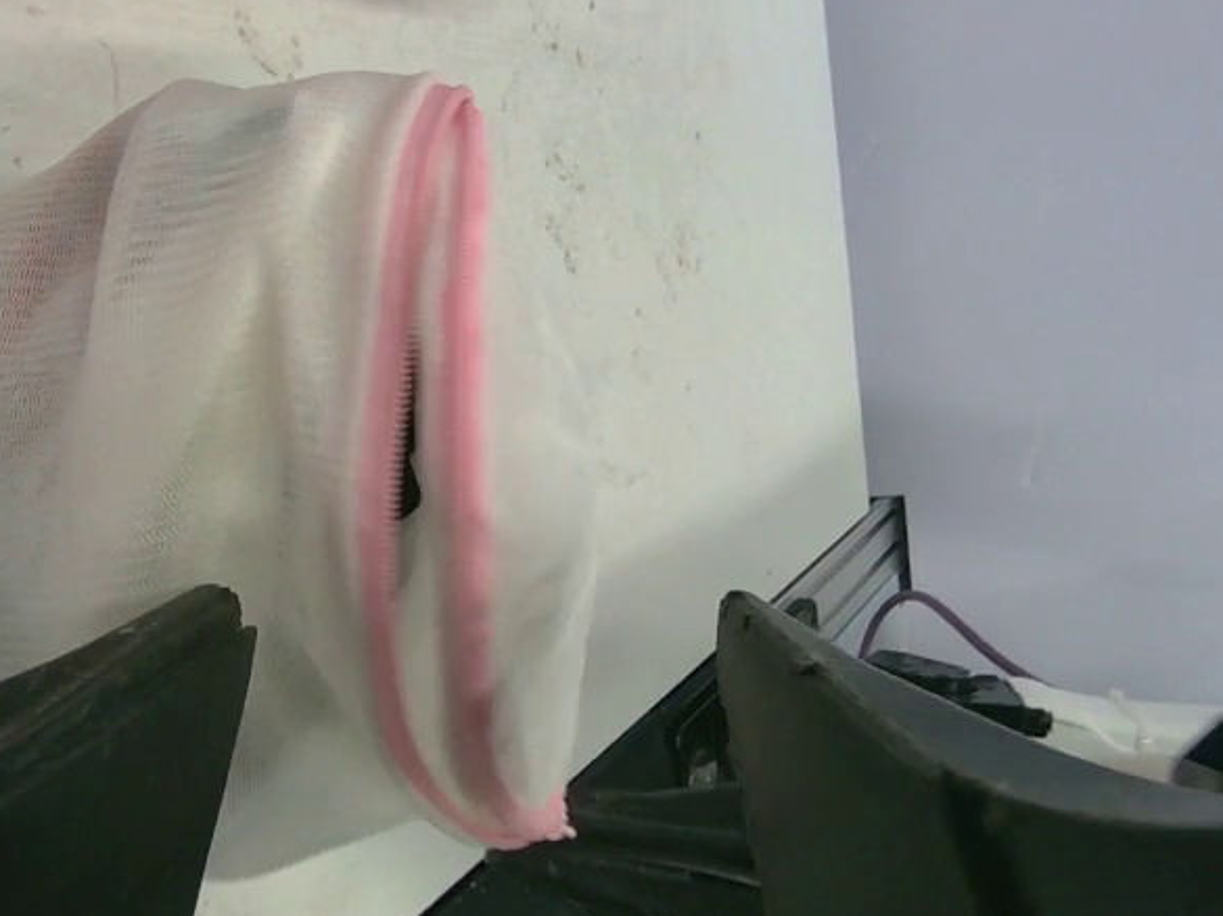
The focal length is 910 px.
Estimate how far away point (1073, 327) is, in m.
0.635
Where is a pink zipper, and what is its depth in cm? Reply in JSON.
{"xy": [448, 120], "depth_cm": 14.1}
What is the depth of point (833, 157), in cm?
64.3
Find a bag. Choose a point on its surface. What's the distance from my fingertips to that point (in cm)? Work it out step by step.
Where the fingertips would meet: at (476, 605), depth ~ 14.9 cm
Bag: at (226, 385), depth ~ 13.7 cm
Ahead = object depth - fingertip depth = 13.7 - 14.9 = -1.2 cm
Right of the fingertips ~ -3.7 cm
Down from the fingertips ~ -3.5 cm
Total distance = sqrt(ahead**2 + right**2 + down**2) = sqrt((-1.2)**2 + (-3.7)**2 + (-3.5)**2) = 5.2 cm
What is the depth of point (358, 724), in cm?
15.5
